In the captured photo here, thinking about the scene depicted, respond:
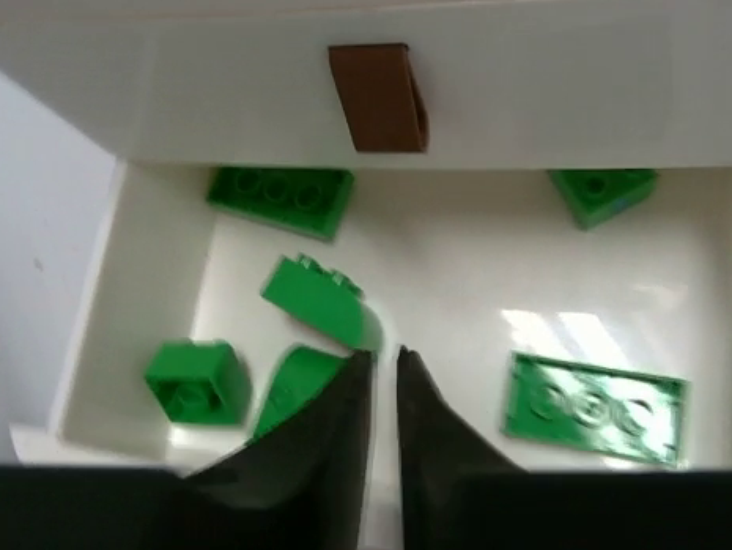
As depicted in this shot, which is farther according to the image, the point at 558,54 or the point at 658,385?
the point at 658,385

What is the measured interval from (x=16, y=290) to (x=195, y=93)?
1.056 ft

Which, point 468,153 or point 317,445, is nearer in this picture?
point 317,445

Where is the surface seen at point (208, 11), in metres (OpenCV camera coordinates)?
(-0.037, -0.062, 0.149)

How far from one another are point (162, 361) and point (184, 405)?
0.069 feet

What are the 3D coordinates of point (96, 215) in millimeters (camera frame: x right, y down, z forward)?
(-185, -41, 439)

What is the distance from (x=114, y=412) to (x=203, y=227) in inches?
3.67

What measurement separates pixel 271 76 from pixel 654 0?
9.6 centimetres

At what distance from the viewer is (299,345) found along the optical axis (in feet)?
0.862

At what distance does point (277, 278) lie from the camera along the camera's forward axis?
25.2 centimetres

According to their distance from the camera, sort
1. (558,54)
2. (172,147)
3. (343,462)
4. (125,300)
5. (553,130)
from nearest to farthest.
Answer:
(343,462), (558,54), (553,130), (172,147), (125,300)

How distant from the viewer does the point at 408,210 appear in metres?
0.277

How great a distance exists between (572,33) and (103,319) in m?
0.189

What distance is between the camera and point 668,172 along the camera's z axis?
0.247 meters

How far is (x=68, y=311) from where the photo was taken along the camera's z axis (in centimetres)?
42.0

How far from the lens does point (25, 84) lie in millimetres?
199

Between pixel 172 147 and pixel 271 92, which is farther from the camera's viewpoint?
pixel 172 147

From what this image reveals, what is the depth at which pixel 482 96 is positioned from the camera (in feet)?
0.534

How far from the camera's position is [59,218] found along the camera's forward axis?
44.8cm

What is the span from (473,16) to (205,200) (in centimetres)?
18.6

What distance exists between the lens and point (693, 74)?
0.466 feet

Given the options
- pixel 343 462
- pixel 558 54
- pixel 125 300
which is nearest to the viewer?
pixel 343 462

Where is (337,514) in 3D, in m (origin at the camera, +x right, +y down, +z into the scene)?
(-0.003, 0.030, 0.076)
